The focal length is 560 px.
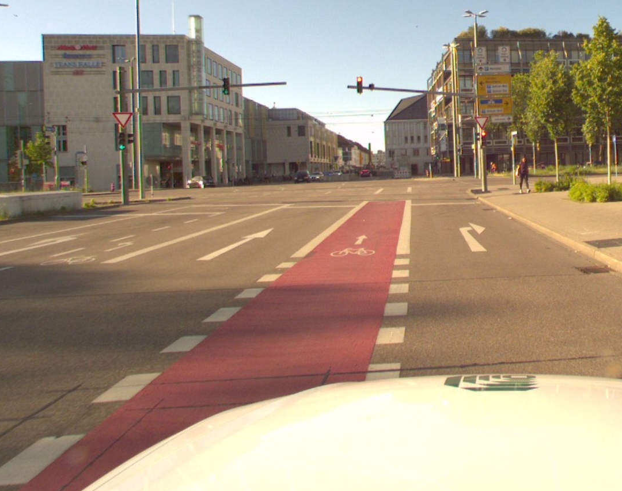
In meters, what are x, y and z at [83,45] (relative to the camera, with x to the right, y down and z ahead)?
(-28.74, -26.86, 84.17)

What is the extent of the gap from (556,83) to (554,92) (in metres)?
0.77

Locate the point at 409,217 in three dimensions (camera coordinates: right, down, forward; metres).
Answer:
(3.00, -0.78, 16.88)

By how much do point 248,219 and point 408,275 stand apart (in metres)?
11.5

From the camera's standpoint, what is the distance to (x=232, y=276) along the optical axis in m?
9.05

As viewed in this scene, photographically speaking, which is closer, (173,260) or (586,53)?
(173,260)

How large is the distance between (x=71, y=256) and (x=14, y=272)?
1.53 m

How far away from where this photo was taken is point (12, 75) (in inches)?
3381

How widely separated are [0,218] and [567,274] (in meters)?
18.6

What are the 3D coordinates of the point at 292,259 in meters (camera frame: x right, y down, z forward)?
(-0.19, 0.21, 10.22)

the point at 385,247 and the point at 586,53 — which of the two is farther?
the point at 586,53

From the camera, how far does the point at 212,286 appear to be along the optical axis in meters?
8.33

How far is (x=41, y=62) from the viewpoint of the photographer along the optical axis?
8494 cm

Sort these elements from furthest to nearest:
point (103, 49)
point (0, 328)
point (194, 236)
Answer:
point (103, 49) > point (194, 236) > point (0, 328)

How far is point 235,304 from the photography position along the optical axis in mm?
7197

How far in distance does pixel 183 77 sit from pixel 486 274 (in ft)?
267

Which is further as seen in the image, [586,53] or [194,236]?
[586,53]

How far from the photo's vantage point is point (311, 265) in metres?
9.44

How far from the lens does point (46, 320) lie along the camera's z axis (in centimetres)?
712

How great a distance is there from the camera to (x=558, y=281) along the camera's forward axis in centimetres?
682

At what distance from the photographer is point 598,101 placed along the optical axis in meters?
16.6

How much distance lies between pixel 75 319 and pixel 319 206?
1624 cm

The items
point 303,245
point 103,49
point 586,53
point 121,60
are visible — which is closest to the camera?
point 303,245
